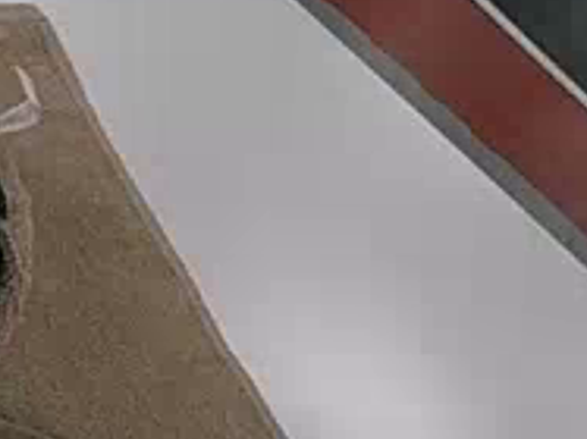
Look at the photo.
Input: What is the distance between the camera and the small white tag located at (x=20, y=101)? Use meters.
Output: About 0.336 meters from the camera.
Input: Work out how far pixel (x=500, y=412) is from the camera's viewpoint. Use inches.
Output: Depth: 17.6 inches.
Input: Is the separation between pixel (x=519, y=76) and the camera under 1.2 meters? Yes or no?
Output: no
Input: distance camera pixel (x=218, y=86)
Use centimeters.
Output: It's about 43.2 centimeters away.
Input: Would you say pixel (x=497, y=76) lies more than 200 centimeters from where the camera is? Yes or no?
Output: yes
